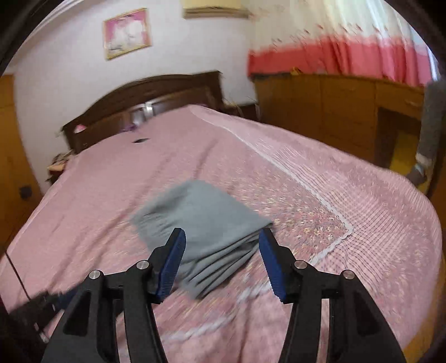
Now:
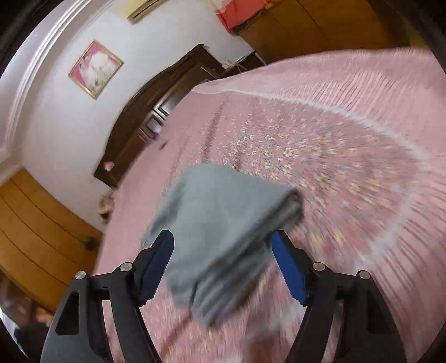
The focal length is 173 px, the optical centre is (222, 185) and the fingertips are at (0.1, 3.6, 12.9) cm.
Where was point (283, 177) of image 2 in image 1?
[264, 214]
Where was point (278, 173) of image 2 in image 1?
[260, 210]
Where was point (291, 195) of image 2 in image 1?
[269, 224]
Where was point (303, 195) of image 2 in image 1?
[276, 226]
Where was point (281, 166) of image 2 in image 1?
[263, 207]
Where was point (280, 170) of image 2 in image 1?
[262, 209]
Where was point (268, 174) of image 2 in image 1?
[253, 208]
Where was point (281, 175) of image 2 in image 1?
[261, 212]
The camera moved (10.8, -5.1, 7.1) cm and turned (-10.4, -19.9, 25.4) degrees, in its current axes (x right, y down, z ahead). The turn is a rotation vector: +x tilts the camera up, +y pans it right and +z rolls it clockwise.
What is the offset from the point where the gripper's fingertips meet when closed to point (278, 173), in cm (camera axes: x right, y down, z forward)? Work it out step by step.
Same point in image 1: (260, 210)
Lens distortion: small
With the camera's turn undone = (260, 210) rotated by (10.4, 19.9, -25.4) degrees = (331, 144)
Parallax in x = 331 - 278 = 53 px
Pixels from centre = 331 - 222 = 109 px
Depth = (focal length * move right - pixels from centre * move ahead) / parallax = (173 * 10.8 - 109 * 7.1) / 53 = (1868.4 - 773.9) / 53 = 1094.5 / 53 = 20.7 cm
Right of the camera: about 7.0 cm
Down from the camera: about -1.5 cm
From the fingertips = (right, down, depth) - fingertips = (7.0, -1.5, 20.7) - (0.1, 3.6, 12.9) = (6.9, -5.1, 7.8) cm
Between the fingers? no
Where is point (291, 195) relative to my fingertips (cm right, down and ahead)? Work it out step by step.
Same point in image 1: (269, 224)
Lens distortion: small
With the camera's turn undone = (269, 224) rotated by (10.4, 19.9, -25.4) degrees = (348, 154)
Parallax in x = 348 - 291 = 57 px
Pixels from centre = 348 - 222 = 126 px
Depth = (focal length * move right - pixels from centre * move ahead) / parallax = (173 * 10.8 - 126 * 7.1) / 57 = (1868.4 - 894.6) / 57 = 973.8 / 57 = 17.1 cm
Right of the camera: about 7.2 cm
Down from the camera: about 1.0 cm
From the fingertips = (right, down, depth) - fingertips = (7.2, 1.0, 17.1) - (0.1, 3.6, 12.9) = (7.1, -2.6, 4.2) cm
Between the fingers? no
